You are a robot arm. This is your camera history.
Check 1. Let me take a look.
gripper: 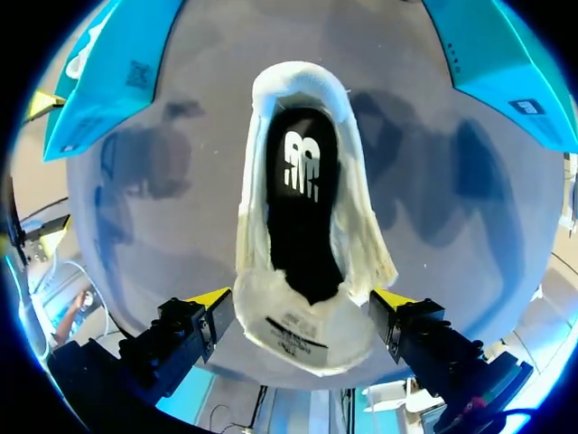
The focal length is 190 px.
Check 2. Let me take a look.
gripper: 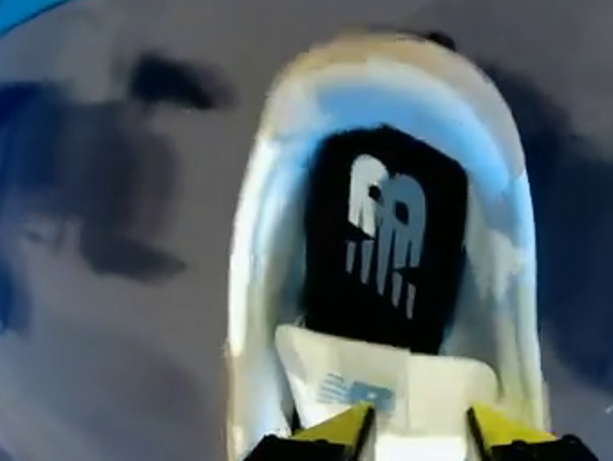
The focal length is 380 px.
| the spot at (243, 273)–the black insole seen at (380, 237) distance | 2.2 inches |
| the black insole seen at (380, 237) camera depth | 5.4 inches |
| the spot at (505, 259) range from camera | 3.4 inches |
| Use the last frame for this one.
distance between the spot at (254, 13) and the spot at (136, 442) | 11.8 inches |
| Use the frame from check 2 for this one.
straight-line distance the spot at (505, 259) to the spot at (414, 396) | 1.8 inches |
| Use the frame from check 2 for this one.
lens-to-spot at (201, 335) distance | 8.4 inches |
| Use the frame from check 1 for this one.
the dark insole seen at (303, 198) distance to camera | 6.2 inches |
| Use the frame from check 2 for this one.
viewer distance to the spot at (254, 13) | 7.1 inches |
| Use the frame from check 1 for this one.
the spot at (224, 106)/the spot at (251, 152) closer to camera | The spot at (251, 152) |
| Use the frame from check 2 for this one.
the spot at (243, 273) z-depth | 4.2 inches |
